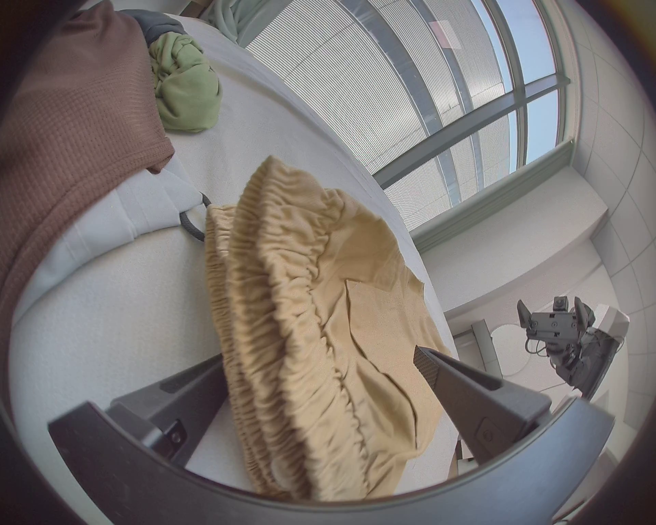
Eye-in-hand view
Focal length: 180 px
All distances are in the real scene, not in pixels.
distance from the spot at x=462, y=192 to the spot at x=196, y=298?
About 210.3 centimetres, straight-line.

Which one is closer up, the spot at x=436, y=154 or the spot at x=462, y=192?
The spot at x=436, y=154 is the nearer one.

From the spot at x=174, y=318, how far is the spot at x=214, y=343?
I'd say 2.0 centimetres.

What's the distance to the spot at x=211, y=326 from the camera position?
Approximately 6.8 centimetres.

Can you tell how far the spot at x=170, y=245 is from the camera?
Roughly 6.6 centimetres from the viewpoint.

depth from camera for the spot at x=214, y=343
Looks like 6.5 centimetres.

